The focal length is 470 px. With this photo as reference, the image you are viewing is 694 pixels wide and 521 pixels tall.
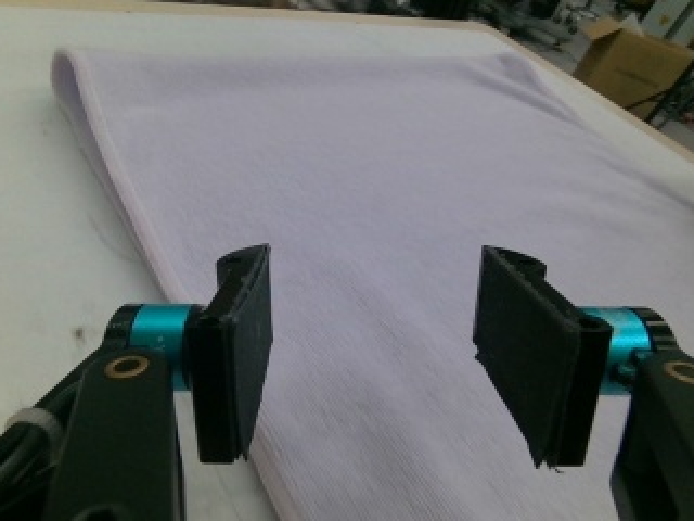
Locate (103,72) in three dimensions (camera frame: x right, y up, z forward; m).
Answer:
(-0.120, 0.092, 0.224)

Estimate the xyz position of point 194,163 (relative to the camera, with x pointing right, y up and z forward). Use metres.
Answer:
(-0.072, 0.045, 0.219)

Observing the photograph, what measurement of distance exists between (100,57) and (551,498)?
0.270 metres

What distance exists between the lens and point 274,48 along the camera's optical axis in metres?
0.336

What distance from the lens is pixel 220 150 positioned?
0.232m

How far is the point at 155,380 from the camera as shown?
2.45 inches

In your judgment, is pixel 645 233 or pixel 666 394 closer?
pixel 666 394

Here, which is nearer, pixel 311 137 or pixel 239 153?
pixel 239 153

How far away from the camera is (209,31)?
326 mm

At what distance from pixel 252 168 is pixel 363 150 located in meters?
0.072

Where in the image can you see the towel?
(391, 183)

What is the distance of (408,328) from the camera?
18.7cm

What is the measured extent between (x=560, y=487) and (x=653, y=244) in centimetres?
20.1

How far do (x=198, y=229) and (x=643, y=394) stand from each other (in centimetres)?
16.4

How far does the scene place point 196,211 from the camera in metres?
0.197

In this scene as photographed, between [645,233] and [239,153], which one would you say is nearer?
[239,153]

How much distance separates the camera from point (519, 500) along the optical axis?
0.150m

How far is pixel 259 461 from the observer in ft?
0.439
